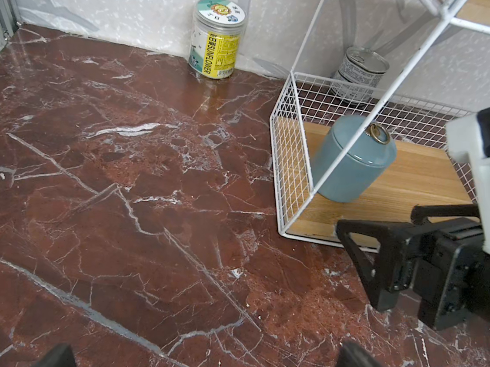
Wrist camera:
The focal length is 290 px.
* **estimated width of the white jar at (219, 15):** 7.4cm
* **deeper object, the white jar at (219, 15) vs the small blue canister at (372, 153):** the white jar
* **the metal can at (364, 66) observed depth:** 48.7cm
